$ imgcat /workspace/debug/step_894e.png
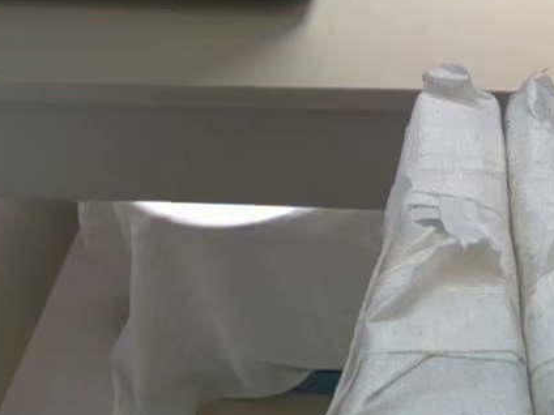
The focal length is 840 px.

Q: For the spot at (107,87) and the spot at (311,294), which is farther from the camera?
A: spot at (311,294)
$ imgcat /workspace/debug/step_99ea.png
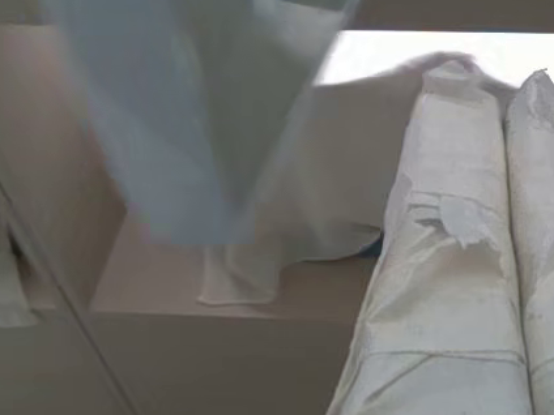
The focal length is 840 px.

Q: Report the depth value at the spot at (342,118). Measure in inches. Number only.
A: 32.3
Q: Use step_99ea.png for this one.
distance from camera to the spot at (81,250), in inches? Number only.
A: 37.8
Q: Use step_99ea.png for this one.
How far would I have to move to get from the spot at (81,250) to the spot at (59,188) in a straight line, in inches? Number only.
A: 3.3
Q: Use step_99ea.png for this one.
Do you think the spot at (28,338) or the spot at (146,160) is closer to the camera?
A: spot at (146,160)
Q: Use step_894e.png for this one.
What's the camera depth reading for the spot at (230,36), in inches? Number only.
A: 18.1
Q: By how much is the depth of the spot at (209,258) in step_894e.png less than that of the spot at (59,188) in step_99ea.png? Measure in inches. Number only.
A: 6.7
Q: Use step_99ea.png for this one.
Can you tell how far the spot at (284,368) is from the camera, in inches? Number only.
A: 39.8
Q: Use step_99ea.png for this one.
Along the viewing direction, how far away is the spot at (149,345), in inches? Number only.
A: 40.1
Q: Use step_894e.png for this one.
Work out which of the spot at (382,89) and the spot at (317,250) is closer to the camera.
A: spot at (382,89)
